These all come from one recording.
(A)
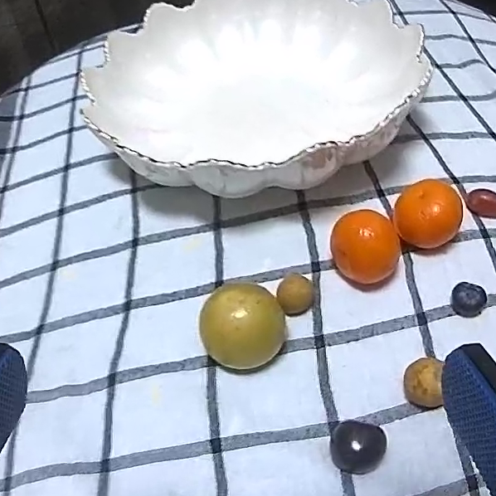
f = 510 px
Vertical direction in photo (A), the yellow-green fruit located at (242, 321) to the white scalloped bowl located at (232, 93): up.
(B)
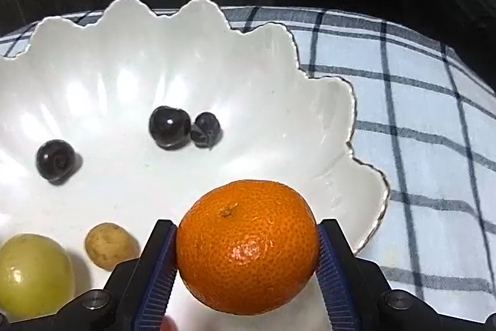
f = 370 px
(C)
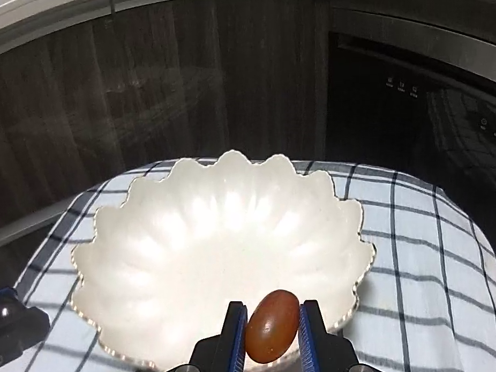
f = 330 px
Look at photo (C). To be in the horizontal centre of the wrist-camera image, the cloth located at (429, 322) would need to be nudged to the left.
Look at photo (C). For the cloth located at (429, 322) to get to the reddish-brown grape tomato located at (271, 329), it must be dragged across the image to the left.
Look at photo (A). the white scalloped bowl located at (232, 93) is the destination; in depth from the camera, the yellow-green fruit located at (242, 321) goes farther
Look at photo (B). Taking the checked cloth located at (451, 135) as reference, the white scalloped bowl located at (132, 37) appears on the left side in the photo.
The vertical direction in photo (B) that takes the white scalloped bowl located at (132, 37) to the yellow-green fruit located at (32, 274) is down.
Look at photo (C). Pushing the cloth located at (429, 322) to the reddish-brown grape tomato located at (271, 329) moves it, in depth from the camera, closer
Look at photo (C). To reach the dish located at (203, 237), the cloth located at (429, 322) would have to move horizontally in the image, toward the left.
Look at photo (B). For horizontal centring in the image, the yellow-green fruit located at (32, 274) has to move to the right.
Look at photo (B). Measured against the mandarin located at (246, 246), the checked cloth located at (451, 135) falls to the right in the image.
